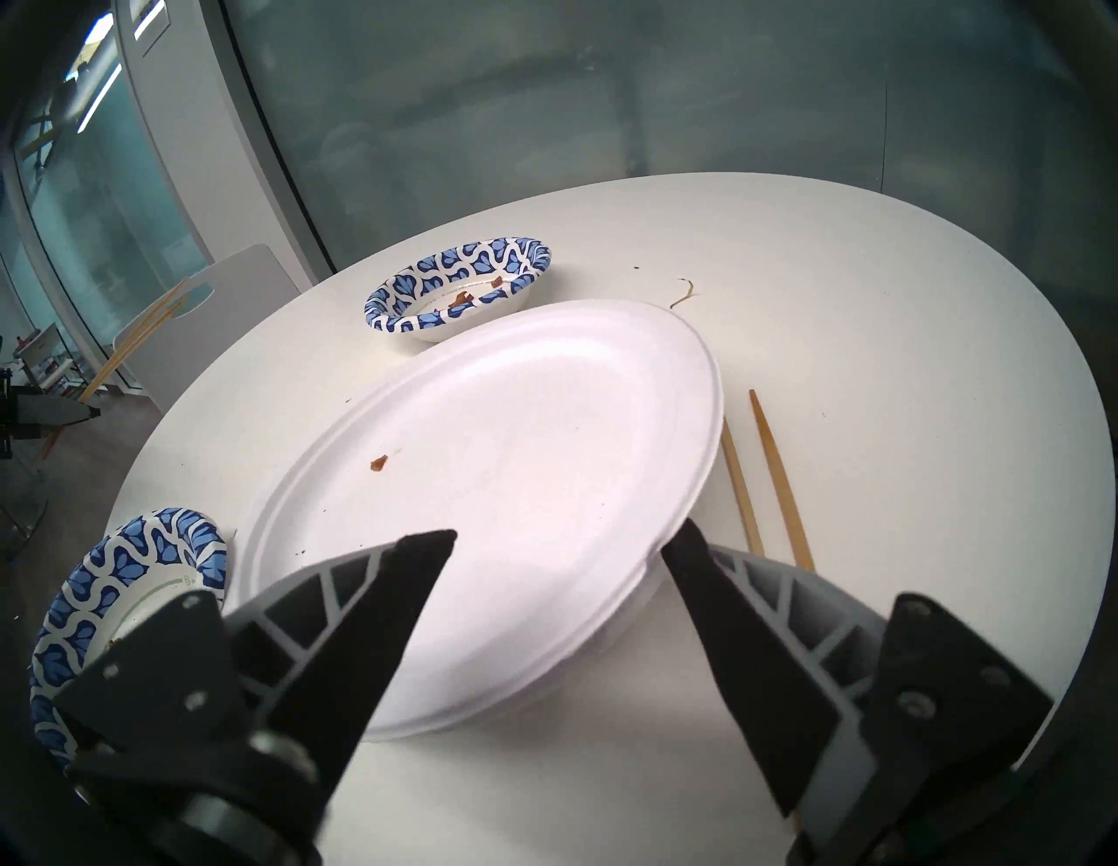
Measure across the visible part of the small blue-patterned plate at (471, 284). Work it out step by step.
Physical size ≈ 17.1 cm
Edge pixels: (368, 324), (549, 252)
Size in pixels = sqrt((549 - 368)^2 + (324 - 252)^2) = 195 px
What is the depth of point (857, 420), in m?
0.208
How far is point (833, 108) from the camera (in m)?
0.582
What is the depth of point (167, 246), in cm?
149.1
